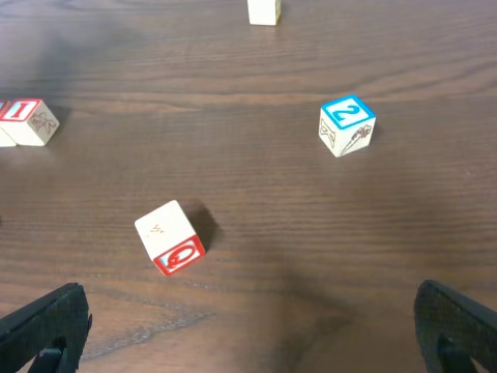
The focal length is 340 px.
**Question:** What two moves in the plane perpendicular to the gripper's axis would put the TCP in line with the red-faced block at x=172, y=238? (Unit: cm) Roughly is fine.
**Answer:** 5 centimetres left, 4 centimetres down.

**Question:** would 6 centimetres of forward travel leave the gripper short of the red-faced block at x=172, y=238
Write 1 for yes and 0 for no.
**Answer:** 1

